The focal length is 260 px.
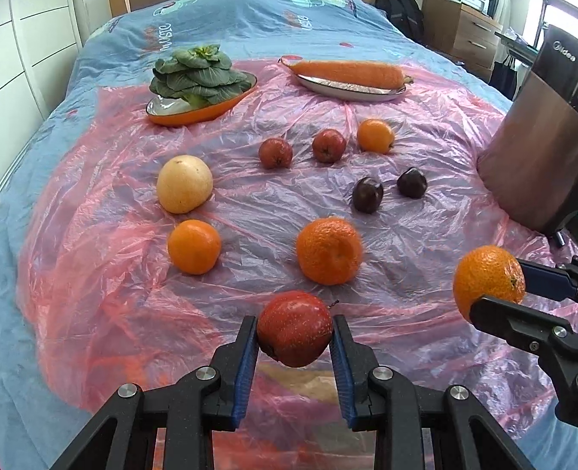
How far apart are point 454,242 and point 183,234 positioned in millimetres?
213

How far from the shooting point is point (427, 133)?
10.91 inches

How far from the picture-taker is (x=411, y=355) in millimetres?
141

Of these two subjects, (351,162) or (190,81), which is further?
(190,81)

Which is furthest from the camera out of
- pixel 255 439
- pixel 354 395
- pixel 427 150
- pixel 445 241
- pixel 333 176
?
pixel 427 150

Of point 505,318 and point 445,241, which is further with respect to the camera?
point 445,241

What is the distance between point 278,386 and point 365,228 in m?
0.132

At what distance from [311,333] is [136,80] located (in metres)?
0.691

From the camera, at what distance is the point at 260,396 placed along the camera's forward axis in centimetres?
12.9

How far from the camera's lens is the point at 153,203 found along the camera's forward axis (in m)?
0.212

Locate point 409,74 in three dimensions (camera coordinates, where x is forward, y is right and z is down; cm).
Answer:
(43.8, 25.0, -34.5)

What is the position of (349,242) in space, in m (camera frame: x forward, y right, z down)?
(0.164, 0.038, 0.005)

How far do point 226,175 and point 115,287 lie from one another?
5.58 inches

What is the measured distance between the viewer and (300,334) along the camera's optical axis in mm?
97

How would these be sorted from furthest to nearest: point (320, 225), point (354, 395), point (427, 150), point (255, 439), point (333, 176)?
1. point (427, 150)
2. point (333, 176)
3. point (320, 225)
4. point (255, 439)
5. point (354, 395)

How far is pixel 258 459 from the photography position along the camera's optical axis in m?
0.105

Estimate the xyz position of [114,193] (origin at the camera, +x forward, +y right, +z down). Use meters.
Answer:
(0.213, -0.168, -0.043)

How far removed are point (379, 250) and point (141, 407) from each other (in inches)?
6.92

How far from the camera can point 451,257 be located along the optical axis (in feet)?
0.602

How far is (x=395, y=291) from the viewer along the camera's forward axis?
6.60 inches

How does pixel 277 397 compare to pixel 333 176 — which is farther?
pixel 333 176

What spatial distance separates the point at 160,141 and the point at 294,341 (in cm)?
28.1

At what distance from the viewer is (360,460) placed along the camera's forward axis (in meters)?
0.104
